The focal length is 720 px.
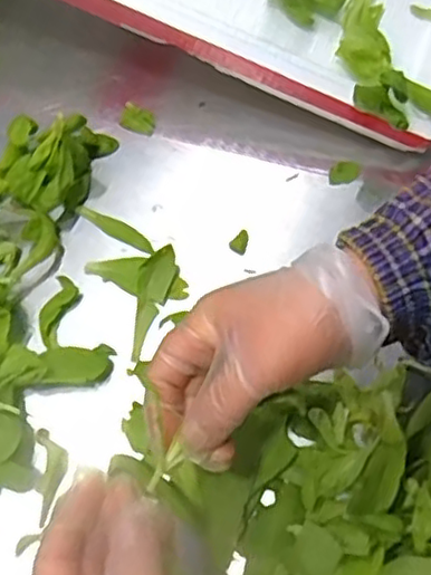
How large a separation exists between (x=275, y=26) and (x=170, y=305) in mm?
219

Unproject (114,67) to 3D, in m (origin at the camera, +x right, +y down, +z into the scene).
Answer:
(-0.085, -0.186, 0.587)

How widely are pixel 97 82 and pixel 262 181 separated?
17.2 centimetres

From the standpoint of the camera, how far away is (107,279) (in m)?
0.53

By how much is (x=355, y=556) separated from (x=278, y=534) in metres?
0.05

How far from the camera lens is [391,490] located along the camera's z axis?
0.44 meters

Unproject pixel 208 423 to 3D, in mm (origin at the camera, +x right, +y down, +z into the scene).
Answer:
(-3, 61, 342)

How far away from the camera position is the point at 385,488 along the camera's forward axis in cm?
44.3

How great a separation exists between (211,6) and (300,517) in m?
0.35

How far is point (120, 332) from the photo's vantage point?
517mm

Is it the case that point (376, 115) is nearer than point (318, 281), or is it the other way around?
point (318, 281)

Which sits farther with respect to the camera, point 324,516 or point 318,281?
point 324,516

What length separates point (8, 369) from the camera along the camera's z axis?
1.567 ft

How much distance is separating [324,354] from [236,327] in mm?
42

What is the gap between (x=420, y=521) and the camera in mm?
432

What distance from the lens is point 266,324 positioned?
1.096ft

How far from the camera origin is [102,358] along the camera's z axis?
0.51 meters

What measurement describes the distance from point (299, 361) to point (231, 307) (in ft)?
0.14

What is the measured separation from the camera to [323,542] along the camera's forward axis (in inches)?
17.29

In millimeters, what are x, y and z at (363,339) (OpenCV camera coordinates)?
(67, 22, 329)
